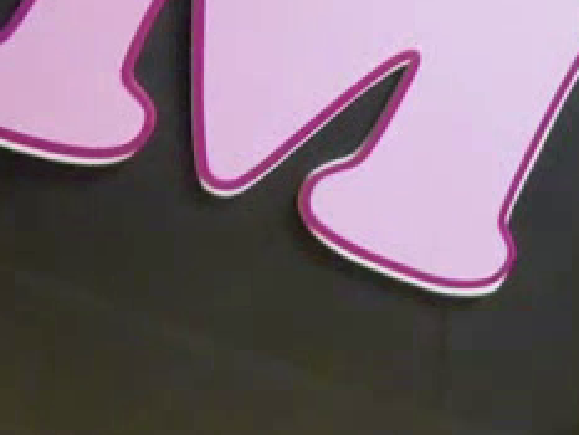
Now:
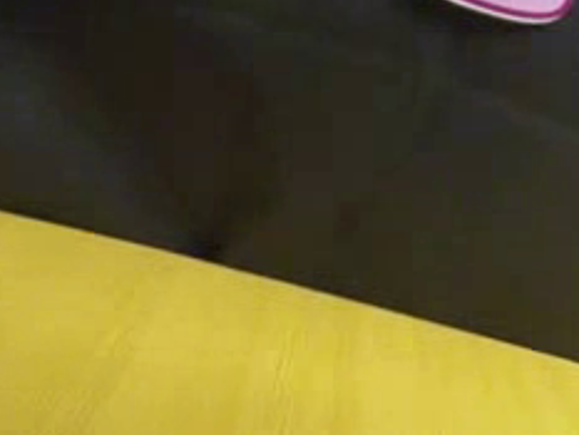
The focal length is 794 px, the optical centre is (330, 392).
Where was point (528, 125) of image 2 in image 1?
[92, 307]
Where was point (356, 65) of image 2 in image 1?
out of view
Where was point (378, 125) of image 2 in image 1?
out of view
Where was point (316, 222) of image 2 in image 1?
out of view
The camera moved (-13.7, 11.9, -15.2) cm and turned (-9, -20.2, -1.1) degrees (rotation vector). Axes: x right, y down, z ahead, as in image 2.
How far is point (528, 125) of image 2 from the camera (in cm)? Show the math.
In image 1: (92, 307)
Lens distortion: too large to triangulate
Estimated depth ~ 59.8 cm
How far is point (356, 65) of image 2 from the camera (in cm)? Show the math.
In image 1: out of view, so can't triangulate
Estimated depth ~ 57.2 cm
